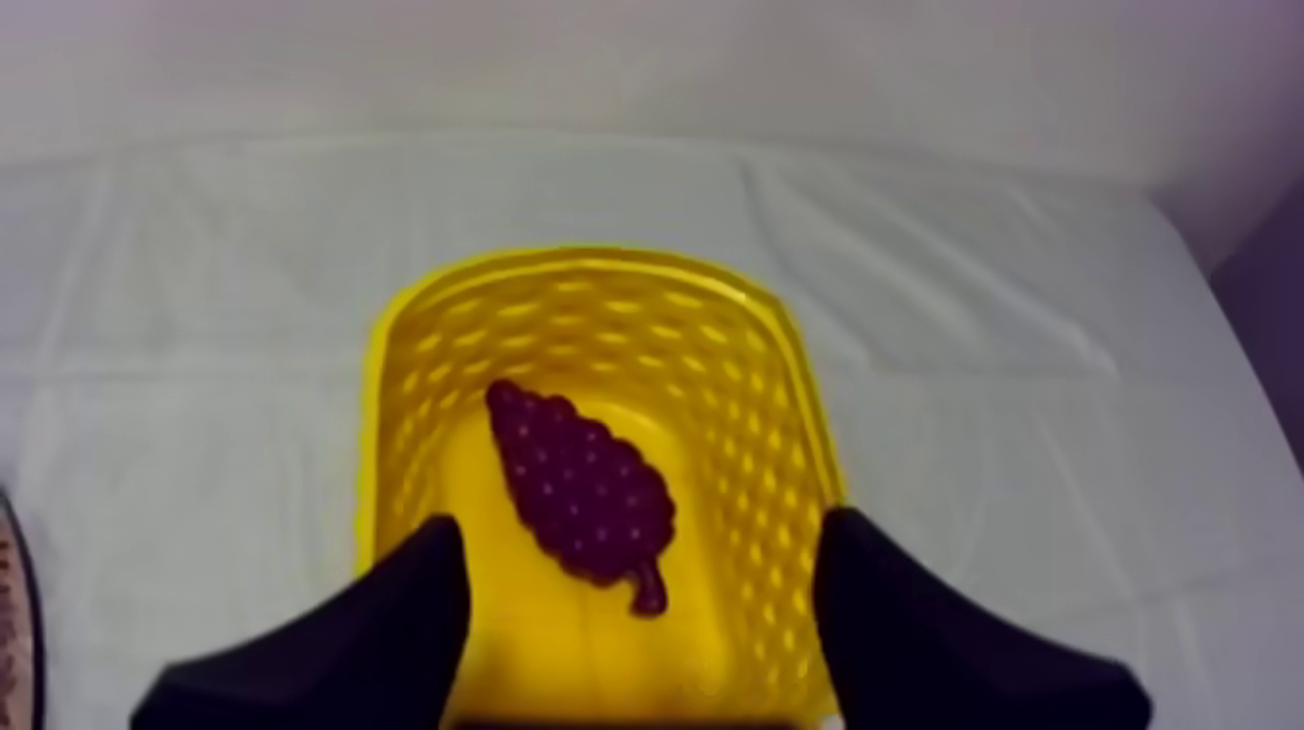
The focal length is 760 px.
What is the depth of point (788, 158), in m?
0.547
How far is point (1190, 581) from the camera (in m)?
0.413
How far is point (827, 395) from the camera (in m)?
0.436
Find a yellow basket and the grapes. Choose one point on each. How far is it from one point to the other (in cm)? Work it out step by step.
Yellow basket: pixel (583, 263), depth: about 32.8 cm
Grapes: pixel (581, 492), depth: about 32.9 cm
Difference across the image: about 10.1 cm
Depth difference = 32.9 - 32.8 = 0.1 cm
Total distance = sqrt(difference across the image^2 + depth difference^2) = sqrt(10.1^2 + 0.1^2) = 10.1 cm
